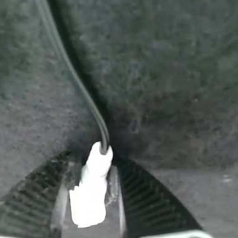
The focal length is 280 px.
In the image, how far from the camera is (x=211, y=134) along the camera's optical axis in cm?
9.3

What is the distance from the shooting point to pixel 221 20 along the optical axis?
6.2 centimetres

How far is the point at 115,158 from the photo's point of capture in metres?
0.113

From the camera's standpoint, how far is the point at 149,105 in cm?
8.6

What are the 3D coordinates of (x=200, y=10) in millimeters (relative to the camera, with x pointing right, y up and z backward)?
(17, 23, -60)

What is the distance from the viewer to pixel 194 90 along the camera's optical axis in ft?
0.259

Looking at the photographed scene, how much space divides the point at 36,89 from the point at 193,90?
4.7 cm

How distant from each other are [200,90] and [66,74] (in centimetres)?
3.8

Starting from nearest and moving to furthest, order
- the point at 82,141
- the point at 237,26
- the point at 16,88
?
the point at 237,26
the point at 16,88
the point at 82,141

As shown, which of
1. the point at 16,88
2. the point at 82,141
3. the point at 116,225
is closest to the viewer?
the point at 16,88

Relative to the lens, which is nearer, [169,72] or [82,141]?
[169,72]

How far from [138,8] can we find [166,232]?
0.210 ft

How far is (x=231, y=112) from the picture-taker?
8.4cm

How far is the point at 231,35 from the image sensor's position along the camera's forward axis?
64 millimetres

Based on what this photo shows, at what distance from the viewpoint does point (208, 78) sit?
0.245 feet

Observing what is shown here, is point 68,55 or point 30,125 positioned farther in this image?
point 30,125

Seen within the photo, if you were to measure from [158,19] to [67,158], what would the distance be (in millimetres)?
68

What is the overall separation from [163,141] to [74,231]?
128 mm

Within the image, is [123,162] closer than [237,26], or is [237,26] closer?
[237,26]

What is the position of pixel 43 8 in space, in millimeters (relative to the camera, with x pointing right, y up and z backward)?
(-17, 25, -63)

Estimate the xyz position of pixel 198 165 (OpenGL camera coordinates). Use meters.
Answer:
(0.031, -0.018, -0.109)

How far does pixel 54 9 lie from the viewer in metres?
0.064
